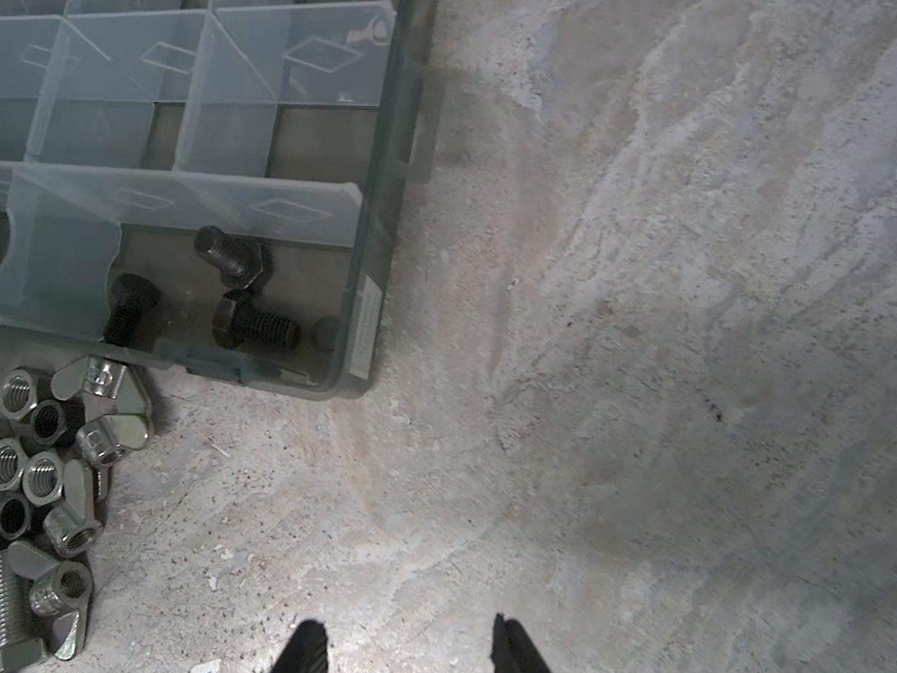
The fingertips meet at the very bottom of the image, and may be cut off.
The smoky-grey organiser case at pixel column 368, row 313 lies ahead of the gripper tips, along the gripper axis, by 11.5 centimeters.
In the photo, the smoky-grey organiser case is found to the left of the gripper.
